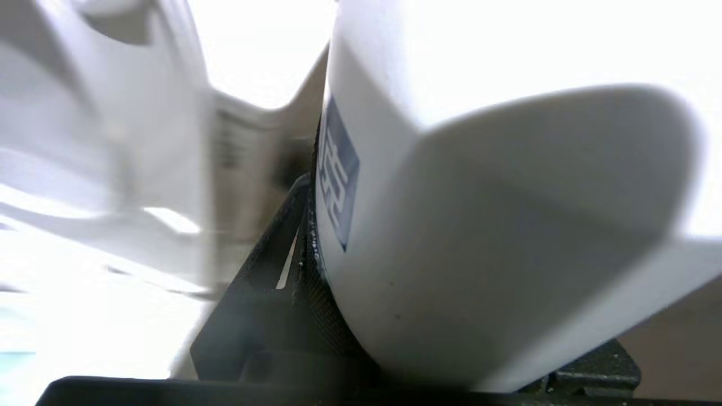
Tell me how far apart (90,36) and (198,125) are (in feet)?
0.24

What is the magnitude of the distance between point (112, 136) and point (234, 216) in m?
0.12

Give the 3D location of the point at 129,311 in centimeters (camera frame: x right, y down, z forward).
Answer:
(-29.1, 13.7, 44.7)

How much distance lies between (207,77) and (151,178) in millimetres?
122

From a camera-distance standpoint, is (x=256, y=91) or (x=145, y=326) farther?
(x=145, y=326)

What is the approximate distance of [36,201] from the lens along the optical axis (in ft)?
1.19

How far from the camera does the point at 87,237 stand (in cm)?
38.9

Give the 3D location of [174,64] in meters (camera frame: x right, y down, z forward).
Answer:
(-0.113, -0.082, 0.216)

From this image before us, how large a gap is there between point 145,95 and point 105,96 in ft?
0.09

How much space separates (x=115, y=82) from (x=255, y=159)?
0.11 metres

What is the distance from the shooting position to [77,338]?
0.42 m

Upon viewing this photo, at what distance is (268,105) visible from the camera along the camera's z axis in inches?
10.62

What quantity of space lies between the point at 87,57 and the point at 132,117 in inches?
1.75

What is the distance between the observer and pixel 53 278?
43.1 cm

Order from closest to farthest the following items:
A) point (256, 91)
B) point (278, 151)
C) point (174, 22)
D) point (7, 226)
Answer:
point (174, 22)
point (256, 91)
point (278, 151)
point (7, 226)

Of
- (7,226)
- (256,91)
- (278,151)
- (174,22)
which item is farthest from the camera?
(7,226)

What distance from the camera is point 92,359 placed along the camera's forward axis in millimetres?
414

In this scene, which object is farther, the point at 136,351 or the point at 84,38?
the point at 136,351

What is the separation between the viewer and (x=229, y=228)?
358 millimetres

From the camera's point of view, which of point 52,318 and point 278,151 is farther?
point 52,318

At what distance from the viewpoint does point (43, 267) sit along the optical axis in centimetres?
43.2

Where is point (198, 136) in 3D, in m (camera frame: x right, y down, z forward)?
(-0.117, -0.047, 0.258)

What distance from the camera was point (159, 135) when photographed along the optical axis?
10.33 inches
